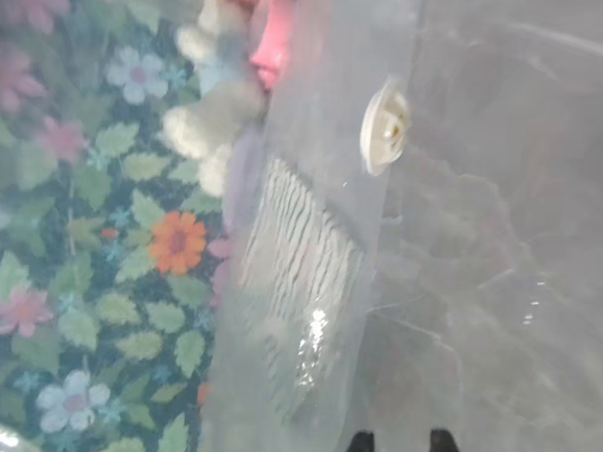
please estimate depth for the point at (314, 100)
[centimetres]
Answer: Approx. 49.9 cm
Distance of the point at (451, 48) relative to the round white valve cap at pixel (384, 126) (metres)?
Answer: Approx. 0.088 m
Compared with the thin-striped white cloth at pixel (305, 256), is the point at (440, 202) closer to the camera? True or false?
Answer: True
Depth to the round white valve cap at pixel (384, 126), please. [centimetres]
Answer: Approx. 35.9 cm
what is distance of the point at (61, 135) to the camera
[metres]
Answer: Approx. 0.730 m
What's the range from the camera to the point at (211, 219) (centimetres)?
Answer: Approx. 81.8 cm
